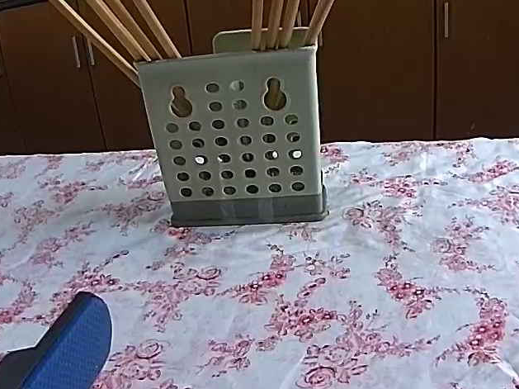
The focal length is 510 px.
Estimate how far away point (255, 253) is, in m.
0.35
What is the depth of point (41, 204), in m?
0.43
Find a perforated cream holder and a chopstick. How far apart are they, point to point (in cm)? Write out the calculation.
Perforated cream holder: pixel (234, 115), depth ≈ 35.1 cm
Chopstick: pixel (129, 70), depth ≈ 34.6 cm
Gap in the image plane ≈ 8.5 cm
Depth gap = 35.1 − 34.6 = 0.5 cm
Total distance = √(gap in the image plane² + depth gap²) = √(8.5² + 0.5²) = 8.5 cm
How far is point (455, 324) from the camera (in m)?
0.28
